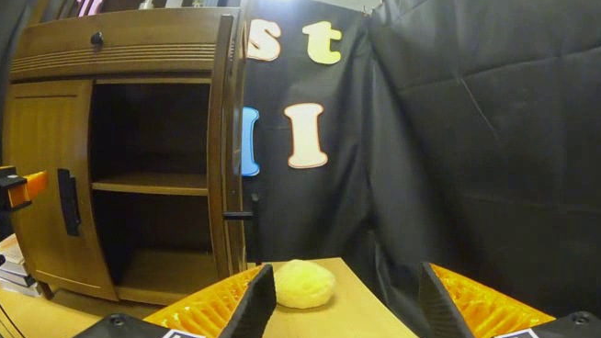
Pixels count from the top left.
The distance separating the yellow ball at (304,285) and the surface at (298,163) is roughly 73 centimeters.
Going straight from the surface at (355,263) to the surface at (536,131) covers 107 centimeters.
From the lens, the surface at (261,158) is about 128 centimeters away.
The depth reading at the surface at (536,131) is 45 centimeters.
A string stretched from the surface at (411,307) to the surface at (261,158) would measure 93 centimeters.
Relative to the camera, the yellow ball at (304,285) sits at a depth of 68 centimeters.
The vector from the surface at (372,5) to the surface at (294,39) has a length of 56 centimeters.
